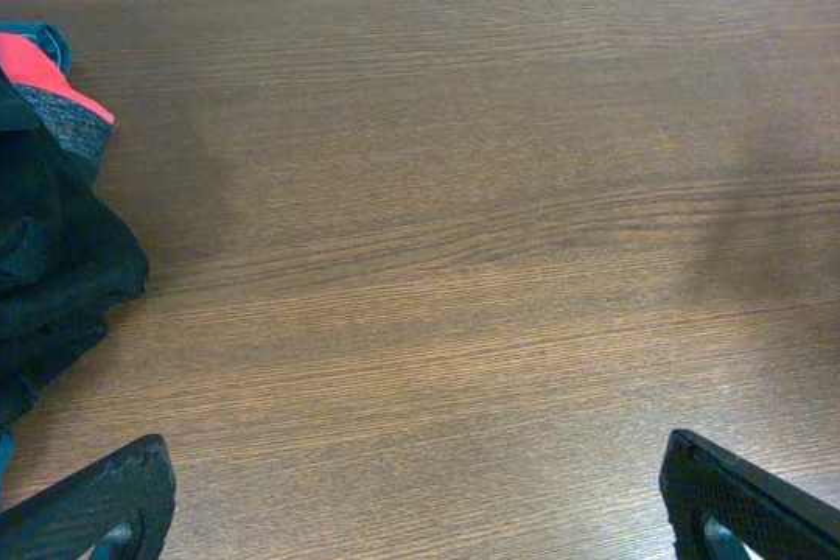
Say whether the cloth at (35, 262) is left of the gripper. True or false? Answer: True.
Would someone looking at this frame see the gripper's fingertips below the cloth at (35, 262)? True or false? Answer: True.
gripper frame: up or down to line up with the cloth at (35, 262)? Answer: Down.
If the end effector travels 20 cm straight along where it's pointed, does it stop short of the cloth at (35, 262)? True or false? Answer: False.
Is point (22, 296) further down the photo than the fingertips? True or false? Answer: False.
